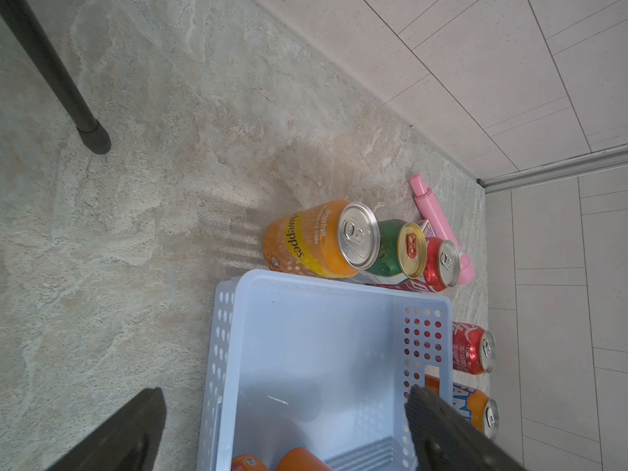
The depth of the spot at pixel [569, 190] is 67.4 cm.
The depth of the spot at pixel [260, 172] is 29.7 cm.
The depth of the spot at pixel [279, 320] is 28.9 cm.
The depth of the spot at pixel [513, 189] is 74.9 cm.
